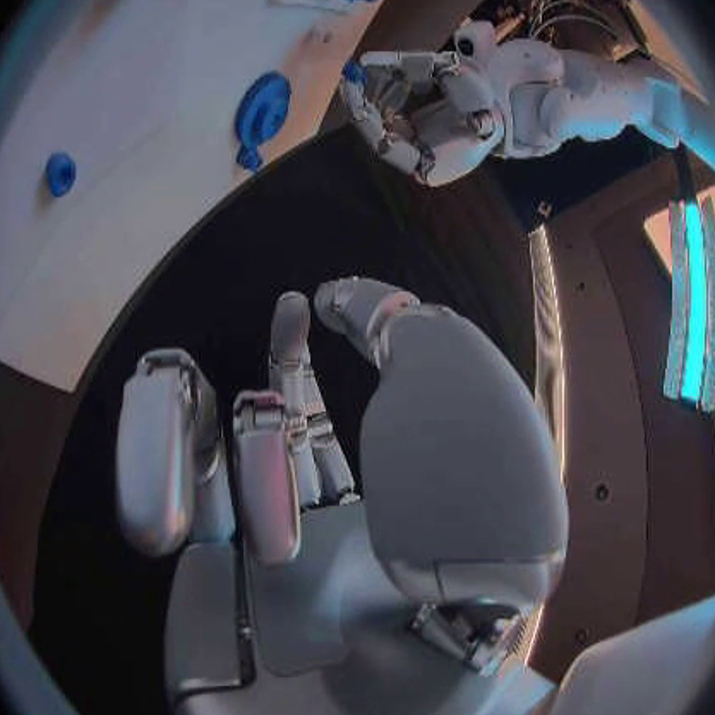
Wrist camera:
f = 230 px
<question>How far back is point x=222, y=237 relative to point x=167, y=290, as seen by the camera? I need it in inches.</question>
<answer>1.6 inches</answer>
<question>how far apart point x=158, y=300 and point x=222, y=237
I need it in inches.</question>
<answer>3.5 inches</answer>
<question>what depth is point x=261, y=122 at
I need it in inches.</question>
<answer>5.9 inches</answer>
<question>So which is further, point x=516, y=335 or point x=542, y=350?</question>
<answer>point x=542, y=350</answer>
